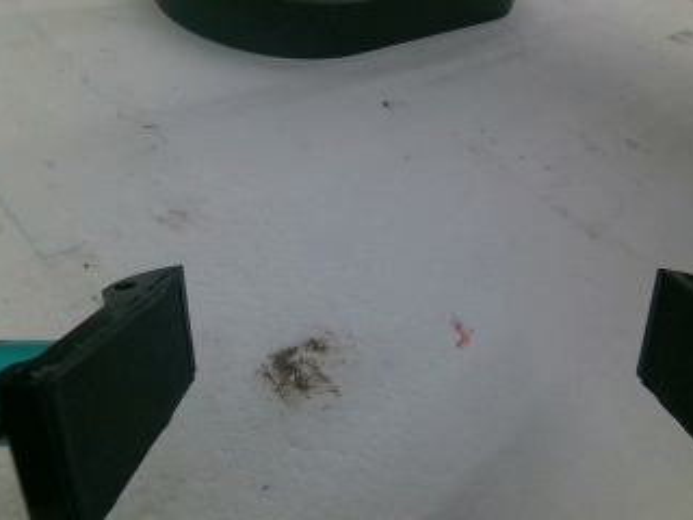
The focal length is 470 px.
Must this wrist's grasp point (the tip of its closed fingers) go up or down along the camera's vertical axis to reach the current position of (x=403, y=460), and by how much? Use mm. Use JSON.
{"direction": "down", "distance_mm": 48}

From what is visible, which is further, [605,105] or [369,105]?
[605,105]

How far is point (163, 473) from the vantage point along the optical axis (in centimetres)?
11.6

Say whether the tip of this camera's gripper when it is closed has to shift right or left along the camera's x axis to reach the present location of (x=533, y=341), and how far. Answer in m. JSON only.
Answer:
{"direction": "right", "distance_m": 0.050}

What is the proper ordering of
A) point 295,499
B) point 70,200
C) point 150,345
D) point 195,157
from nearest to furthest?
point 150,345 → point 295,499 → point 70,200 → point 195,157

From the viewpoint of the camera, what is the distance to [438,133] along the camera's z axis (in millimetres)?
237

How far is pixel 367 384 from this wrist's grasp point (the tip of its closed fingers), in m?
0.043

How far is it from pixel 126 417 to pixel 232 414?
0.197 ft

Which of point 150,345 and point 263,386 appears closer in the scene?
point 150,345

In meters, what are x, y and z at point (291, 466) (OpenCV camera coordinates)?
(-0.014, 0.053, 0.122)

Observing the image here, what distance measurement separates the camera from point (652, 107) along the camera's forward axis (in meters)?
0.310

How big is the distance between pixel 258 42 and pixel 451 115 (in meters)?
0.110

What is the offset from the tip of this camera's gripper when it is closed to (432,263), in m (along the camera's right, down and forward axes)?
(0.017, -0.005, 0.065)

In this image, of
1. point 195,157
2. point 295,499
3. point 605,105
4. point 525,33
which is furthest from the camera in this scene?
point 525,33

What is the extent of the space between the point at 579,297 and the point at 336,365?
0.102m

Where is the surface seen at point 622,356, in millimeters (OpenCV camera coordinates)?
(99, 35, 163)

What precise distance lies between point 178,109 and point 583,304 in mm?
191

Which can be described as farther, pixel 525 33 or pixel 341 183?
pixel 525 33

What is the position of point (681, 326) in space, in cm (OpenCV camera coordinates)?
(6.3, 1.2, 8.5)

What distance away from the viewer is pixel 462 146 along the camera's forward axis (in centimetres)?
23.3

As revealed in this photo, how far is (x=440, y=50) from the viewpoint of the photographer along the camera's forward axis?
0.304 metres

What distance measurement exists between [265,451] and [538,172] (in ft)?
0.605

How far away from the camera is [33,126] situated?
190 millimetres

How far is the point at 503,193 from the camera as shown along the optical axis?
8.41 inches

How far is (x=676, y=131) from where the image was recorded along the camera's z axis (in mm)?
291

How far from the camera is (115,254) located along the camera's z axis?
0.512ft

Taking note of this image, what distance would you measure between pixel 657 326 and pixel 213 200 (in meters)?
0.148
